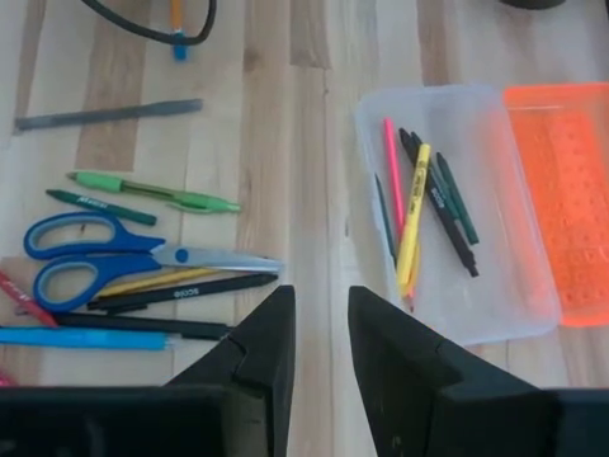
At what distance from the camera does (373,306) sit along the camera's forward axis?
3.64 inches

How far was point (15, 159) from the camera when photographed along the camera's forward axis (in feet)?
1.039

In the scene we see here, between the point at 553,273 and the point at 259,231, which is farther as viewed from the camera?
the point at 553,273

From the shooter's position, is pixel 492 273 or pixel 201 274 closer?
pixel 201 274

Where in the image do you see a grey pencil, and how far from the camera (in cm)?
[107, 116], 33.9 cm

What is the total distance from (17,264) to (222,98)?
0.700 feet

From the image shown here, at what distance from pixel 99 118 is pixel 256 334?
0.328m

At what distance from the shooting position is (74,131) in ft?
1.086

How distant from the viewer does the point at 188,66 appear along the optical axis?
0.365m

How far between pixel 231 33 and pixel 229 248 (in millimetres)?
204

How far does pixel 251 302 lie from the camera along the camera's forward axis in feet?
1.067

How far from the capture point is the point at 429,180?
0.369 m

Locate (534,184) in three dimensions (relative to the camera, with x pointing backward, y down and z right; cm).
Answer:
(-39.9, -4.1, 21.6)

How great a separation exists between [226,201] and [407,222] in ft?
0.495

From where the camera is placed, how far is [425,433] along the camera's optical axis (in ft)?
0.207

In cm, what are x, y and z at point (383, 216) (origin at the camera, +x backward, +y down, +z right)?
(-35.6, -1.0, 6.7)

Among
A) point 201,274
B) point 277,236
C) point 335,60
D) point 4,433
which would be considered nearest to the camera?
point 4,433

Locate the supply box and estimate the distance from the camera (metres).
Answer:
[447, 216], 0.363 metres

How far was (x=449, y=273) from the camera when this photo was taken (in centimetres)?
36.0
